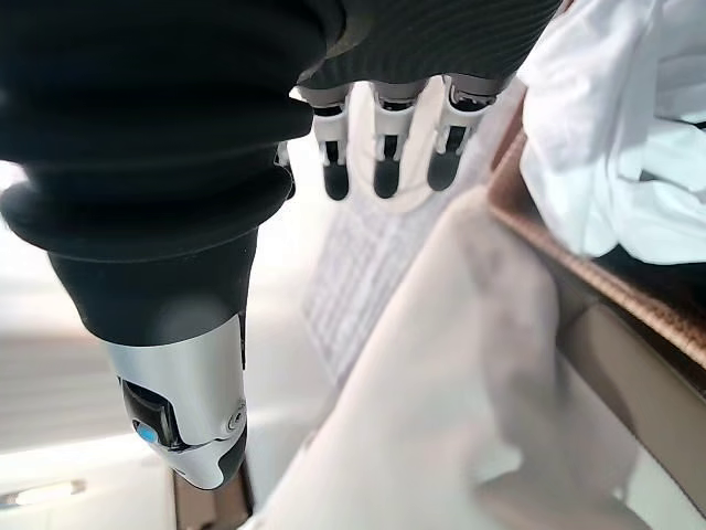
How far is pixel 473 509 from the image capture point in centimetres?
26.8

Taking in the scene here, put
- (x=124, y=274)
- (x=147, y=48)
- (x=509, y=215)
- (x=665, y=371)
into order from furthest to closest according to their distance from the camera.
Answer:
(x=509, y=215)
(x=665, y=371)
(x=124, y=274)
(x=147, y=48)

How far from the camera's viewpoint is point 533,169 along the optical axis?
1.119ft

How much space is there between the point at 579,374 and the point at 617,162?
192 millimetres

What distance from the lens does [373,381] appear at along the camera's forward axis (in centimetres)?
36.9

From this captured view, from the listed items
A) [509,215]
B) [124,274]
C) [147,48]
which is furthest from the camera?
[509,215]

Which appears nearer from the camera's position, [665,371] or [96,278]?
[96,278]

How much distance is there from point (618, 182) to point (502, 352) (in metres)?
0.17

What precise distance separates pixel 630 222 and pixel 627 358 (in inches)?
4.83

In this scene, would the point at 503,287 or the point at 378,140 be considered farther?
the point at 503,287

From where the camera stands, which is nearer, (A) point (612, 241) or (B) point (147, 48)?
(B) point (147, 48)

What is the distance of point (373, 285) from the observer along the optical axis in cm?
100.9

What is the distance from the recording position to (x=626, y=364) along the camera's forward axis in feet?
1.03

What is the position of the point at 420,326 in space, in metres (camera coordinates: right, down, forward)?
(0.088, 0.049, 0.376)

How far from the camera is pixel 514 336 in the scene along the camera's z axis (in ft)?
1.14

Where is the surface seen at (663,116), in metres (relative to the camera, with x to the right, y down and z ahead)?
(0.255, -0.129, 0.273)

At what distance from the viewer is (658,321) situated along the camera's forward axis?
289 millimetres

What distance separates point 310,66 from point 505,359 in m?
0.33

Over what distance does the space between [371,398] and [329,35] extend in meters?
0.34

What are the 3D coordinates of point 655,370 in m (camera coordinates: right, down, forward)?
(0.273, 0.078, 0.302)

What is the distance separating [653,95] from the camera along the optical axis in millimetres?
273

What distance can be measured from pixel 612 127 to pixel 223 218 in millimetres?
345

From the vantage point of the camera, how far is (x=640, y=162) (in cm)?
28.2
